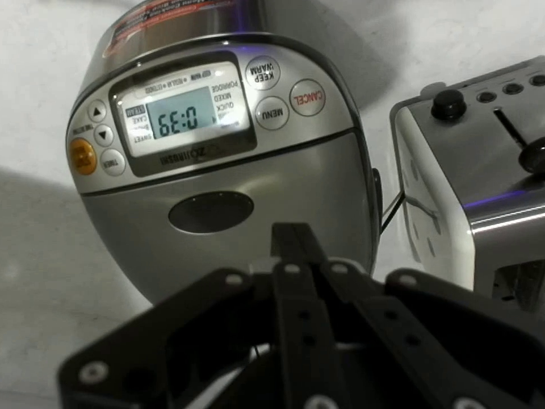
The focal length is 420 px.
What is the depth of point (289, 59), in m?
0.249
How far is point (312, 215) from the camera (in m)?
0.287
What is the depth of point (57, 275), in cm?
70.8
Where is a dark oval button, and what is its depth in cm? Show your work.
Pixel: (212, 212)
Endpoints: (169, 220), (254, 204)
Apparent size = √((254 - 169)² + (220 - 204)²) = 86 px
Real size ≈ 6.0 cm
Distance from the camera = focal length × real size / apparent size = 420 × 6.0 / 86 = 29.3 cm
